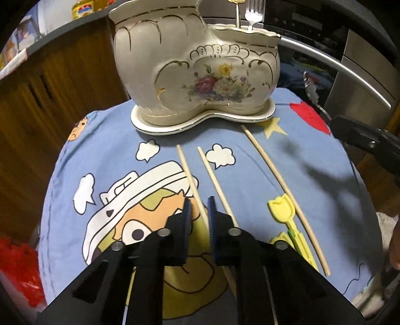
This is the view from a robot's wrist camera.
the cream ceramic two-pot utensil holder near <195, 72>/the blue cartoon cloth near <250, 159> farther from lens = The blue cartoon cloth.
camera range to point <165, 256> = 2.5 inches.
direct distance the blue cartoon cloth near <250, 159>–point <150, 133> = 4.3 inches.
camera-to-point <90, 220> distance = 4.5 inches.
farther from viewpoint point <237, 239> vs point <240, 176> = Point <240, 176>.
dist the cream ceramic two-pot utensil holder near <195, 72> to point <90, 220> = 6.5 inches.
